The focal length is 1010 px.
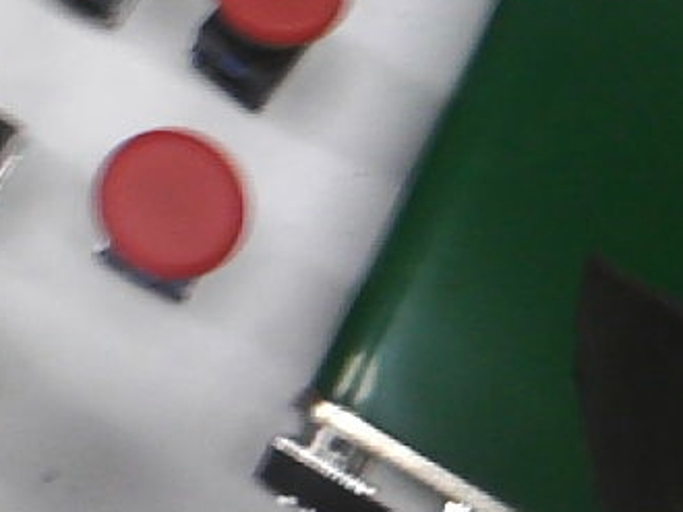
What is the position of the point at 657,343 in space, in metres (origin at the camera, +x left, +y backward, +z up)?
(-0.029, -0.100, -0.008)

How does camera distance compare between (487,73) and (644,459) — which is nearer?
(644,459)

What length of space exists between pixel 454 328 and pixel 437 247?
20 mm

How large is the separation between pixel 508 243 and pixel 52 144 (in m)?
0.146

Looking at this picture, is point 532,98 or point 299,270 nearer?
point 532,98

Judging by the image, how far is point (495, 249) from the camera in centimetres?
26.7

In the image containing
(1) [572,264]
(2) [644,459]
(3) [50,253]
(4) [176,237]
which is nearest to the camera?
(2) [644,459]

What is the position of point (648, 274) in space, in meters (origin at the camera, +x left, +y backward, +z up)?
(-0.078, -0.274, -0.004)

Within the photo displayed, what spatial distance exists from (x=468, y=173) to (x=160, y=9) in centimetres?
12.5

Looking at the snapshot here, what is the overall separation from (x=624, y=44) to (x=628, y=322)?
0.191 m

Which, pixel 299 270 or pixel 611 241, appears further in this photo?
pixel 299 270

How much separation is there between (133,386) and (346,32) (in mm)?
134

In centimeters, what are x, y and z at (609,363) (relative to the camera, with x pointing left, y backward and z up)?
(-2.7, -10.9, -1.1)

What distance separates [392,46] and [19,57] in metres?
0.124

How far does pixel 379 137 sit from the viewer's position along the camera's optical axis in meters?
0.335

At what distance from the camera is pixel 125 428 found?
31.2 cm

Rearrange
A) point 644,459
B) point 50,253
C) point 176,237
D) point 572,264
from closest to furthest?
1. point 644,459
2. point 176,237
3. point 572,264
4. point 50,253

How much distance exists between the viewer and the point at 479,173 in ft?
0.881

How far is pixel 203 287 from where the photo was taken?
0.320m

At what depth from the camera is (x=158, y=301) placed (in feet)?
1.040

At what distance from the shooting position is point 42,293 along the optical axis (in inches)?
12.24

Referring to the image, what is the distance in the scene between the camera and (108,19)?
1.024ft

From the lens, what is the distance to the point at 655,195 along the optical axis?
10.89 inches
